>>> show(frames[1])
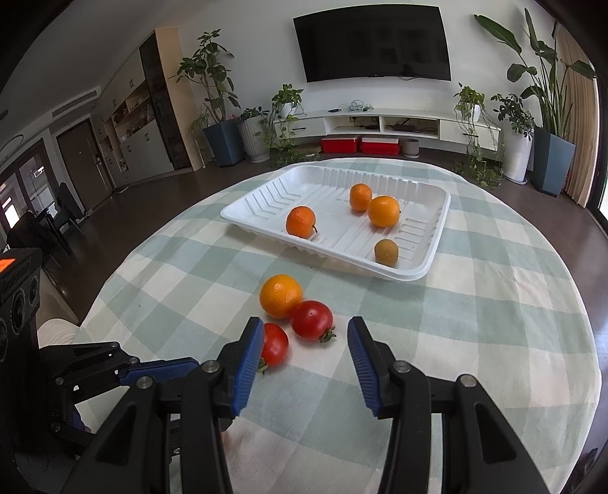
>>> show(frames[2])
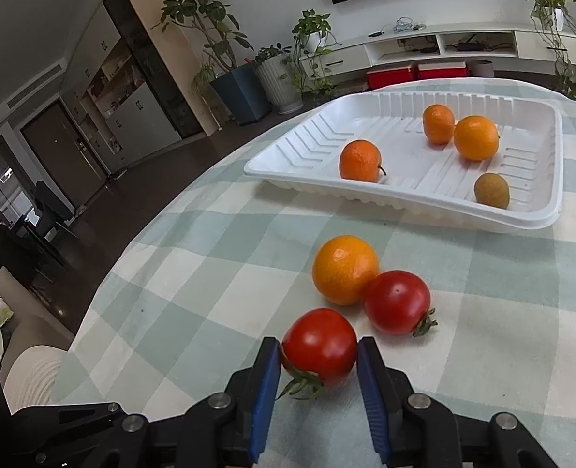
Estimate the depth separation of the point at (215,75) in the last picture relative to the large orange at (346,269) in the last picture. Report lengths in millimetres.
2324 millimetres

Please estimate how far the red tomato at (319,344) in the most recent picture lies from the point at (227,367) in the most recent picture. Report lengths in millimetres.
86 millimetres

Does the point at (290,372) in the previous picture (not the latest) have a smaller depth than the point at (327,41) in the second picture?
yes

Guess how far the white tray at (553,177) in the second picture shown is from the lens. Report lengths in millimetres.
122 millimetres

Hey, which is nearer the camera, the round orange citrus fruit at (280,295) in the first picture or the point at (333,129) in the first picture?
the round orange citrus fruit at (280,295) in the first picture

